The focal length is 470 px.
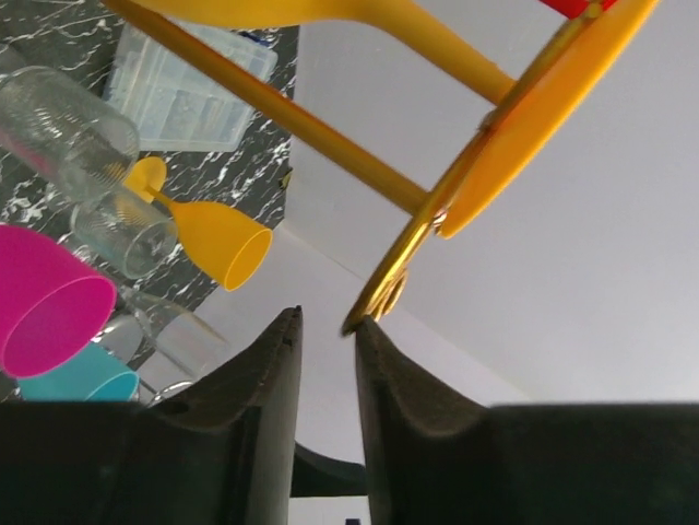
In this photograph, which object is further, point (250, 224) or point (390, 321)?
point (390, 321)

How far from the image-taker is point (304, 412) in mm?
897

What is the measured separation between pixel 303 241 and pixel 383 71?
0.52 m

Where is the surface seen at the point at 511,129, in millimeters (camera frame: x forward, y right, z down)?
(107, 36, -30)

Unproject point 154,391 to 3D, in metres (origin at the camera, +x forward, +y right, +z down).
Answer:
(0.841, -0.354, 0.233)

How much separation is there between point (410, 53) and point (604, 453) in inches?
25.29

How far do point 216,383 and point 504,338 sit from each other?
2.960 ft

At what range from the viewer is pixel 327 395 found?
921mm

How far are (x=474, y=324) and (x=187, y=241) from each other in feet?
2.04

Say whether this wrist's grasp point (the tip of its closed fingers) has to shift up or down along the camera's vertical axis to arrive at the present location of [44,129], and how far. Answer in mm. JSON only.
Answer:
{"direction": "up", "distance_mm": 103}

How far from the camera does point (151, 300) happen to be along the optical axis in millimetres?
501

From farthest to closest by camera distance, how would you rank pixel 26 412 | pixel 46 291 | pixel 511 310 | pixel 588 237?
pixel 511 310 → pixel 588 237 → pixel 46 291 → pixel 26 412

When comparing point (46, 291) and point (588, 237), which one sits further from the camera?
point (588, 237)

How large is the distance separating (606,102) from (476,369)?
24.70 inches

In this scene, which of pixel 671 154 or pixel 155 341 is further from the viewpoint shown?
pixel 671 154

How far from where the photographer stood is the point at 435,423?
66 millimetres

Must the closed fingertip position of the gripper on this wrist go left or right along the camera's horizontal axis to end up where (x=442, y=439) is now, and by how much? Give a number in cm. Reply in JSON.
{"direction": "right", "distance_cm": 1.6}

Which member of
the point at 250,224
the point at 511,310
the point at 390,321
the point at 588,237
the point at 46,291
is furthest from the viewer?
the point at 390,321

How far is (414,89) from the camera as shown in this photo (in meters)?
0.64

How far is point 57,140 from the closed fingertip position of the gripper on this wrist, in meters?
0.24

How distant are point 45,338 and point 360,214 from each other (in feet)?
2.14

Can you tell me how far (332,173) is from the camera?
0.87m

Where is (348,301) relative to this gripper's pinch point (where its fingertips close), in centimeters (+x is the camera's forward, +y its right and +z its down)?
(89.0, 0.6, 6.6)

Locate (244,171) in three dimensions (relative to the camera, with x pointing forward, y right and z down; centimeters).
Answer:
(76.8, -17.2, -14.9)

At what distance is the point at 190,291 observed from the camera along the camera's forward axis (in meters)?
0.86

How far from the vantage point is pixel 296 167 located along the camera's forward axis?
0.92 m

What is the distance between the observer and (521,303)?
827 millimetres
